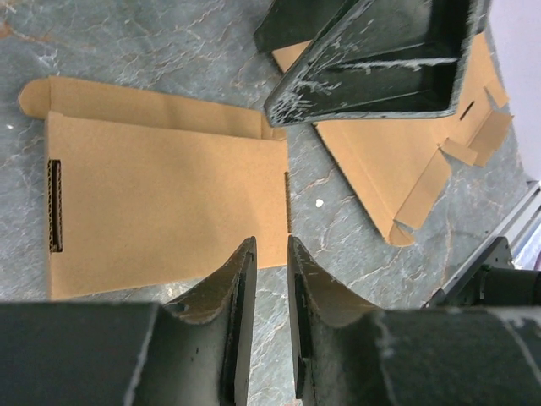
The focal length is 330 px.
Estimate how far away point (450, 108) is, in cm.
13.5
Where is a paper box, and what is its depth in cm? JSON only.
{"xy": [160, 211], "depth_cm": 16.5}
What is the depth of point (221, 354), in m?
0.060
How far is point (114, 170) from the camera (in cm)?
15.4
